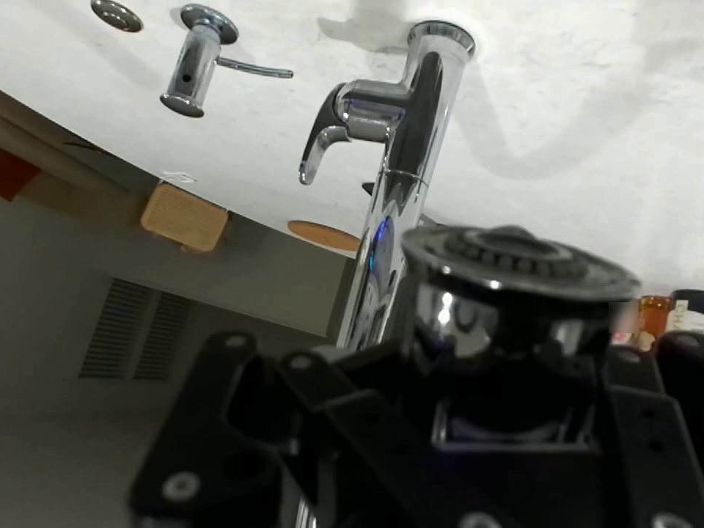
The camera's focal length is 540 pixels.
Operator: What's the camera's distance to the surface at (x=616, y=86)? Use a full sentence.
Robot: In this image, the depth of the surface at (x=616, y=86) is roughly 0.395m.
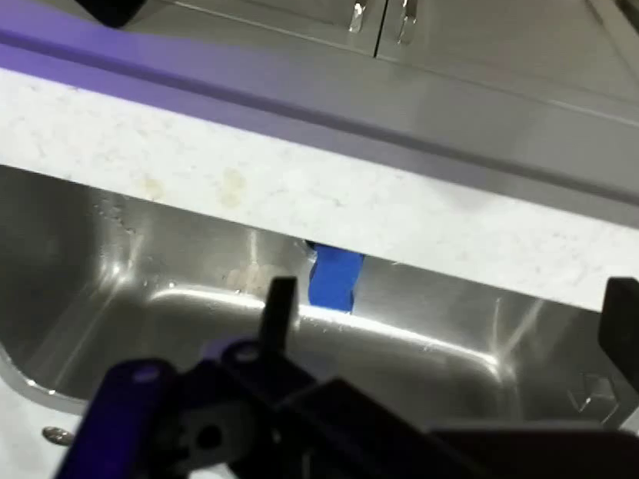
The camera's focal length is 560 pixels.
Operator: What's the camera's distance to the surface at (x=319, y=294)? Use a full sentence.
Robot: In this image, the depth of the surface at (x=319, y=294) is roughly 0.876m.
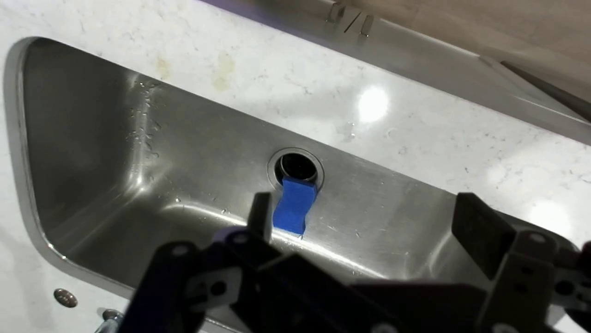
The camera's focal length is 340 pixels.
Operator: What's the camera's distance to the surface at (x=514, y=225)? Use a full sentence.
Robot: In this image, the depth of the surface at (x=514, y=225) is roughly 0.370m.
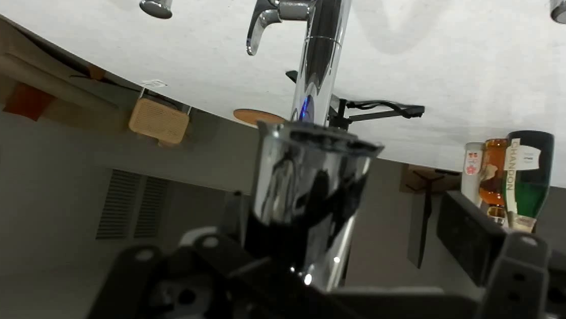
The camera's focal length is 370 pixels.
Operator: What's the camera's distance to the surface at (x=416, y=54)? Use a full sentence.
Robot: In this image, the depth of the surface at (x=416, y=54) is roughly 0.580m.
